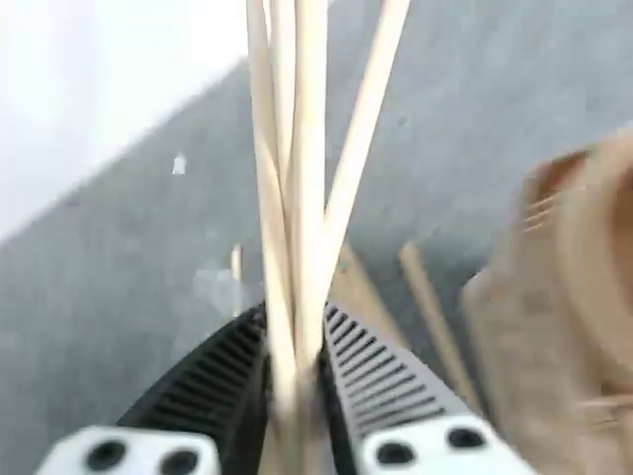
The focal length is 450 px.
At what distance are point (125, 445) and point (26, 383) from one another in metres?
0.332

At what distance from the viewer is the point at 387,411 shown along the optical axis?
0.278ft

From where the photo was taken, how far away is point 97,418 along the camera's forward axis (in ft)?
1.035

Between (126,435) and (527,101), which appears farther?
(527,101)

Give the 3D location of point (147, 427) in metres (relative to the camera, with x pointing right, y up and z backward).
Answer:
(-0.031, -0.035, -0.083)

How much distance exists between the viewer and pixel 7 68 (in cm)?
27.9

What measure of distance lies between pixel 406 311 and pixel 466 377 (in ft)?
0.169

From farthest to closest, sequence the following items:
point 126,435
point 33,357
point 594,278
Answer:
1. point 33,357
2. point 594,278
3. point 126,435

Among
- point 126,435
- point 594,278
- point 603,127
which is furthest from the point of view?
point 603,127

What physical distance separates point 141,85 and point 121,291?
0.515 ft

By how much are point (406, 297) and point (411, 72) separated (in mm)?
167

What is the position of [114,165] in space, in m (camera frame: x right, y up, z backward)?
(-0.170, 0.059, -0.375)

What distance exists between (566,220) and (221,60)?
31.6 centimetres

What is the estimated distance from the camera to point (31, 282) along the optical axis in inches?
14.24

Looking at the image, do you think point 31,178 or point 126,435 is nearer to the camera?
point 126,435

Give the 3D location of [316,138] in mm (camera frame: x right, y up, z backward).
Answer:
(0, 23, -106)

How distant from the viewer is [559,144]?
0.962 ft

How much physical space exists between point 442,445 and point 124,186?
1.148ft

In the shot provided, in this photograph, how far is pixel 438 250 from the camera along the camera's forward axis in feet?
0.961

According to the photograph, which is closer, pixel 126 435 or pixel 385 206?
pixel 126 435

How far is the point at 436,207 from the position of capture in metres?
0.301

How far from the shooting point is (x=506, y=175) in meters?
0.296

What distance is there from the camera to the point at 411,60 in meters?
0.335
